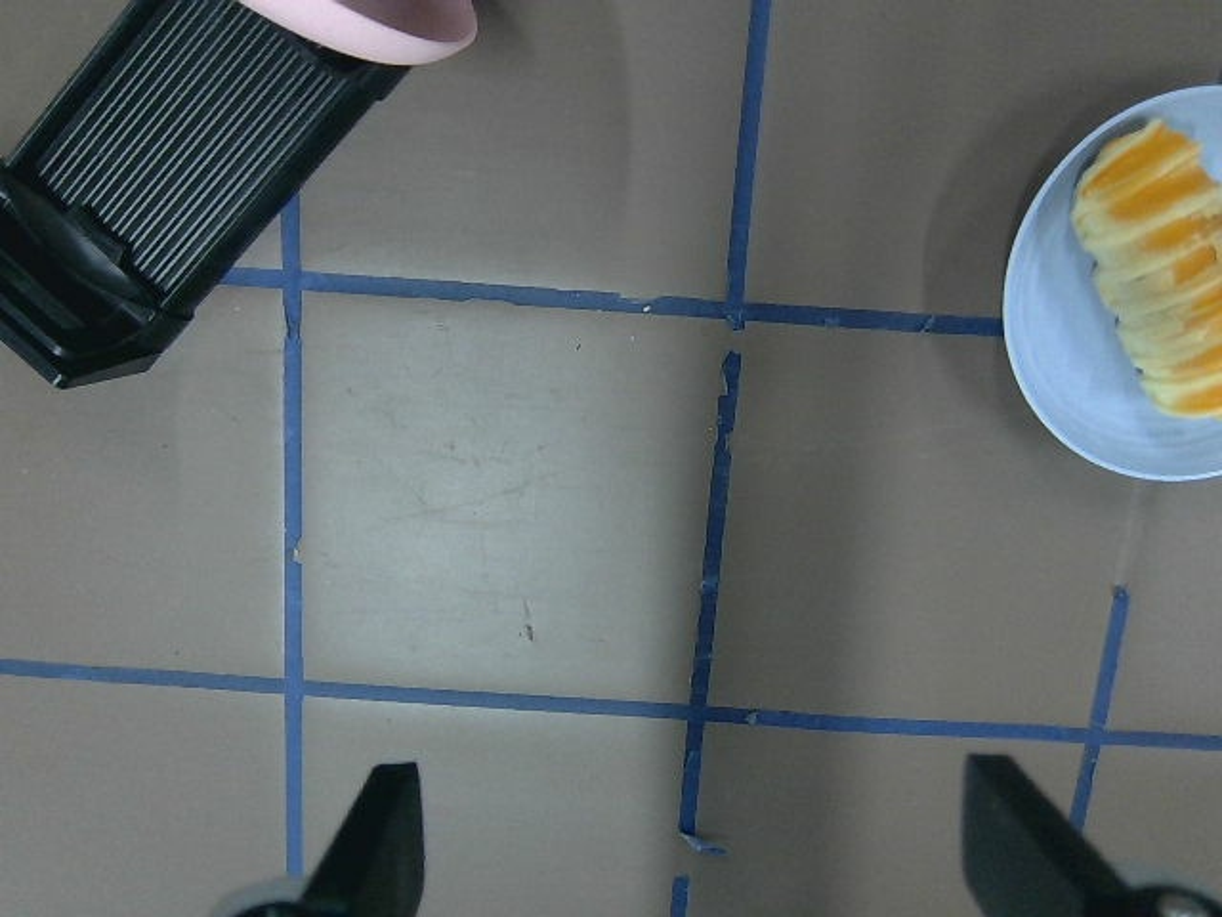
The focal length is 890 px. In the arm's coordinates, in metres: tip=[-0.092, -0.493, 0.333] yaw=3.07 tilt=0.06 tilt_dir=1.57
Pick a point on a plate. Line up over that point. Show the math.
Plate: at (1075, 373)
Spot straight below the gripper: (639, 461)
Error right in the image ≈ 0.237 m
Error up in the image ≈ 0.045 m
Image right, in the arm's axes = (cos(yaw), sin(yaw)) = (cos(3.07), sin(3.07)) = (-0.997, 0.072)
Image up, in the arm's axes = (-sin(yaw), cos(yaw)) = (-0.072, -0.997)
Move = error right * image right + error up * image up = 0.237 * (-0.997, 0.072) + 0.045 * (-0.072, -0.997) = (-0.240, -0.028) m
Target = tip + move = (-0.092, -0.493) + (-0.240, -0.028) = (-0.332, -0.521) m
Length of the move = sqrt((-0.240)^2 + (-0.028)^2) = 0.242 m
Lined up already (within 0.02 m)? 0.242 >= 0.02, so no
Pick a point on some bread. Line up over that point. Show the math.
Bread: at (1148, 201)
Spot straight below the gripper: (639, 461)
Error right in the image ≈ 0.245 m
Error up in the image ≈ 0.130 m
Image right, in the arm's axes = (cos(yaw), sin(yaw)) = (cos(3.07), sin(3.07)) = (-0.997, 0.072)
Image up, in the arm's axes = (-sin(yaw), cos(yaw)) = (-0.072, -0.997)
Move = error right * image right + error up * image up = 0.245 * (-0.997, 0.072) + 0.130 * (-0.072, -0.997) = (-0.254, -0.112) m
Target = tip + move = (-0.092, -0.493) + (-0.254, -0.112) = (-0.346, -0.605) m
Length of the move = sqrt((-0.254)^2 + (-0.112)^2) = 0.278 m
Lined up already (within 0.02 m)? 0.278 >= 0.02, so no
